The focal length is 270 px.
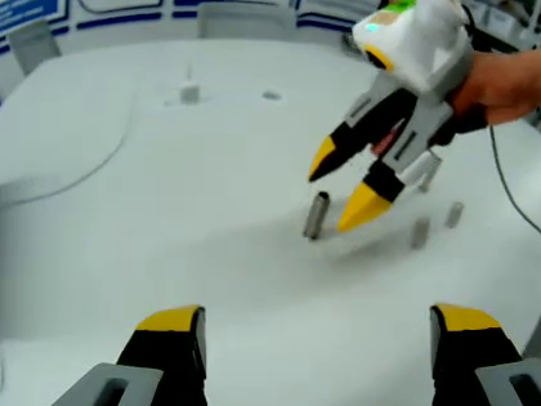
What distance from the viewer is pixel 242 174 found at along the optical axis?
0.335 metres

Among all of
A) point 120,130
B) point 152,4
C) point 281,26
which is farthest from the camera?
point 152,4

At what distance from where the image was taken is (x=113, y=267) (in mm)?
219

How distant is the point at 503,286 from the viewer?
9.31 inches

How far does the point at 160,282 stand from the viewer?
0.219 meters

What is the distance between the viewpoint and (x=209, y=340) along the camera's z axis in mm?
189

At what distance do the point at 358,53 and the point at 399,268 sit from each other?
3.298 ft

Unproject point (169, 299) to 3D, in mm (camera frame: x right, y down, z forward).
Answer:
(-86, 81, 209)

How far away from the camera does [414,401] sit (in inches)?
6.08

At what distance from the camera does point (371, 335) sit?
0.663 ft

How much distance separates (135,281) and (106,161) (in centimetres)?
18.8

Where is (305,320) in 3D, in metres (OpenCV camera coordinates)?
(0.026, 0.097, 0.211)

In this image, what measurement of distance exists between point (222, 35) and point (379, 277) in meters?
1.022

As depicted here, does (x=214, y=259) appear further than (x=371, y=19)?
Yes

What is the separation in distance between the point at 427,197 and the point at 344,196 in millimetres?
136

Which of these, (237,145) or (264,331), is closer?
(264,331)

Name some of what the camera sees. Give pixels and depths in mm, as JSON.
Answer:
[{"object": "short silver metal pin", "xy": [316, 215], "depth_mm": 250}]

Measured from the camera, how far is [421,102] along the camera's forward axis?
16.9 cm
